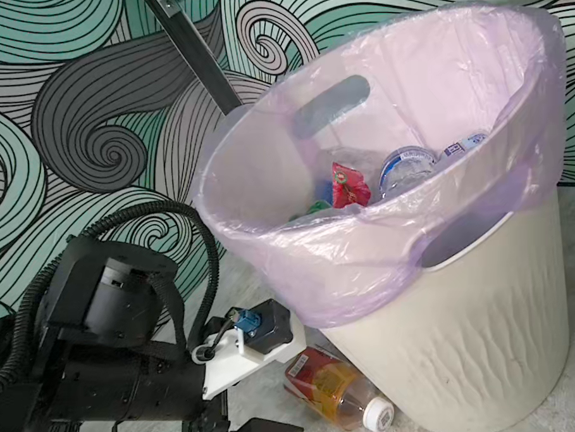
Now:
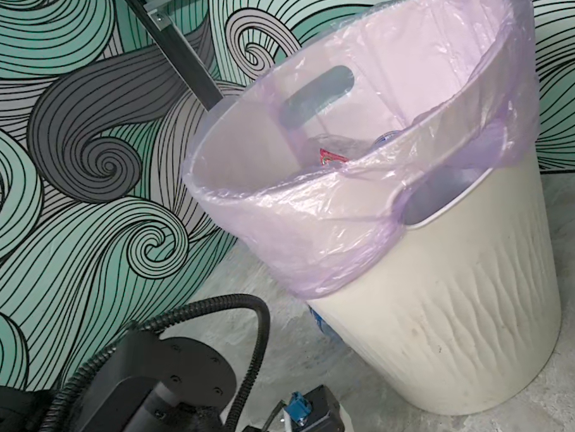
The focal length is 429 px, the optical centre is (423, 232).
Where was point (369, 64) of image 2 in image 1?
[386, 75]
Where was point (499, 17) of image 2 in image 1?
[528, 46]
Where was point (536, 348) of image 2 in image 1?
[548, 372]
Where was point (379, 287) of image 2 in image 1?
[398, 320]
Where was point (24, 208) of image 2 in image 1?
[27, 196]
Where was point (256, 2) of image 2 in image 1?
out of view
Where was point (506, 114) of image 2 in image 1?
[533, 157]
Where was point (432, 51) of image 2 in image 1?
[455, 65]
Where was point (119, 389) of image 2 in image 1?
moved
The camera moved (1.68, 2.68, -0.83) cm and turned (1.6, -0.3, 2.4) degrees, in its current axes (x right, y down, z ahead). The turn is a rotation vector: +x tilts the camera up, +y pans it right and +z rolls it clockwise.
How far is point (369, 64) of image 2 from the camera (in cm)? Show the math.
Match in image 1: (386, 75)
Lens distortion: small, but non-square pixels can throw off triangulation
Estimated depth ≈ 43.8 cm
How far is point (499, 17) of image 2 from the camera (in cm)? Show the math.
Match in image 1: (528, 46)
Lens distortion: small, but non-square pixels can throw off triangulation
Estimated depth ≈ 30.0 cm
